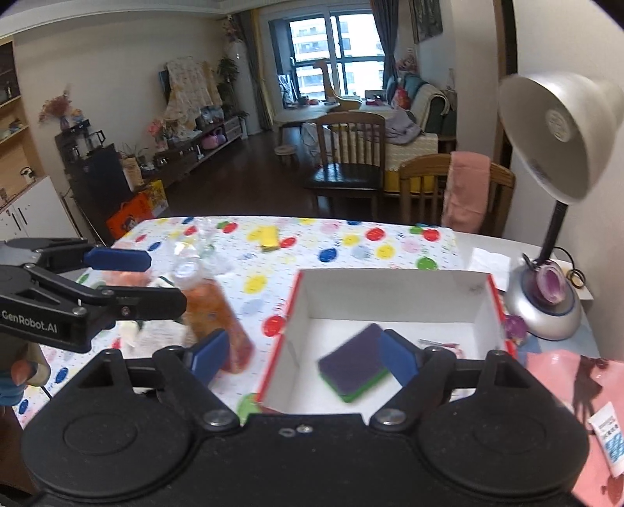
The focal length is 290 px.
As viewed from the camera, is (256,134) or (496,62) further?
(256,134)

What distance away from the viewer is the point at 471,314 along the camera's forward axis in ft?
1.285

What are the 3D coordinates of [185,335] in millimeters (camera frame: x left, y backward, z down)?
(163, -360, 94)

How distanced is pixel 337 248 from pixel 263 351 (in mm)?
272

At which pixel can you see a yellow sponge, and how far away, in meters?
(269,236), 0.649 meters

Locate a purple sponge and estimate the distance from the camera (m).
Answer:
[353,363], 0.362 m

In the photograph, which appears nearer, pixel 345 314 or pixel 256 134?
pixel 345 314

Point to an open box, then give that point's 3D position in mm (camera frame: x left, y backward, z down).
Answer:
(390, 289), at (-119, -397, 33)

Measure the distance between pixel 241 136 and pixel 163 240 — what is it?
410.8cm

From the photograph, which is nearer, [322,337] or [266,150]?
[322,337]

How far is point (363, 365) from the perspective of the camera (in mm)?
356

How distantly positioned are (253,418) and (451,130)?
2.077m

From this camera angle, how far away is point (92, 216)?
2.024 meters

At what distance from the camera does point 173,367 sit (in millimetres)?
83

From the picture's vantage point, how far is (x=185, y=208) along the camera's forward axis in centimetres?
267.1

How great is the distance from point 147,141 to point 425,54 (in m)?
3.244

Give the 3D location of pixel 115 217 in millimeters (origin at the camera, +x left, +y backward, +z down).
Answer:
(1656, -2115, -422)

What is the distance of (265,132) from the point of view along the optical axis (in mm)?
4445

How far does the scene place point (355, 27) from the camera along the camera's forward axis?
129.98 inches

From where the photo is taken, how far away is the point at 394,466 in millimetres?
45
